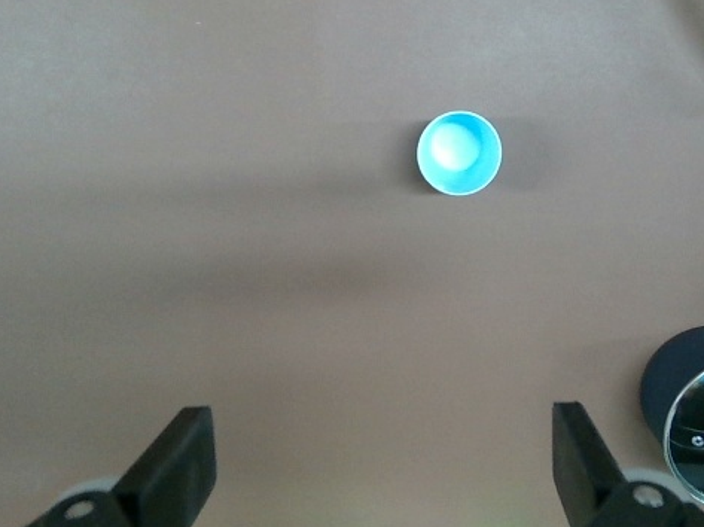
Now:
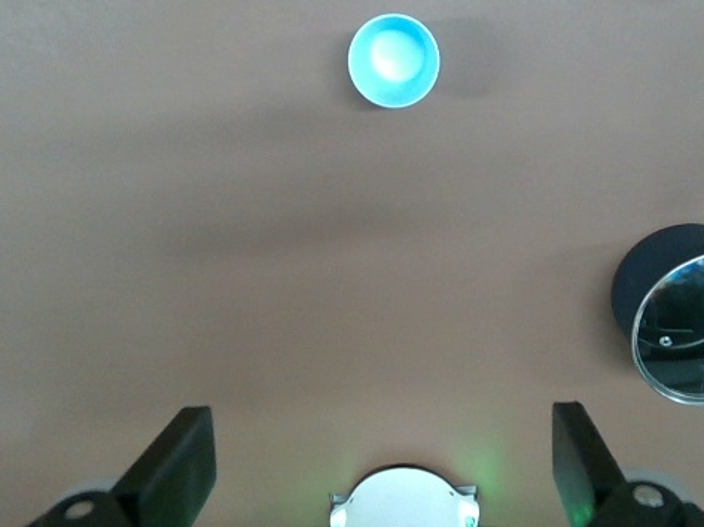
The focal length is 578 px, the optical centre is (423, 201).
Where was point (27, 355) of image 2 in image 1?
[56, 405]
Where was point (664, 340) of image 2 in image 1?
[696, 439]
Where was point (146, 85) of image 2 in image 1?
[218, 154]
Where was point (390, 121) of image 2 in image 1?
[442, 206]
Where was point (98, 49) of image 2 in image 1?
[179, 118]
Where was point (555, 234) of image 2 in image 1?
[590, 326]
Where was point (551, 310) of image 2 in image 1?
[580, 401]
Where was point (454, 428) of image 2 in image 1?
[474, 517]
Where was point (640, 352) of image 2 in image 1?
[671, 450]
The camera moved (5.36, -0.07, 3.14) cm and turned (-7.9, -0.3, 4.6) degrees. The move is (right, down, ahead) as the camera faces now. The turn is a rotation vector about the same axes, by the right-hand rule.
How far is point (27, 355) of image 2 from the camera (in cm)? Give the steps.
In image 1: (56, 405)
Lens distortion: small
Corrected for the turn = (56, 405) rotated by (7.9, 0.3, -4.6) degrees = (89, 346)
Disparity in x = 89 - 27 = 62 px
Pixels from centre = 89 - 423 = -334 px
Depth = (focal length · move right - pixels from centre · move ahead) / disparity = (578 · 5.36 - (-334) · 3.14) / 62 = (3098.08 - (-1048.76)) / 62 = 4146.84 / 62 = 66.9 cm
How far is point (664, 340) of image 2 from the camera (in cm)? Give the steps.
In image 1: (696, 439)
Lens distortion: small
Corrected for the turn = (696, 439) rotated by (7.9, 0.3, -4.6) degrees = (702, 329)
Disparity in x = 702 - 664 = 38 px
Pixels from centre = 702 - 423 = 279 px
Depth = (focal length · move right - pixels from centre · move ahead) / disparity = (578 · 5.36 - 279 · 3.14) / 38 = (3098.08 - 876.06) / 38 = 2222.02 / 38 = 58.5 cm
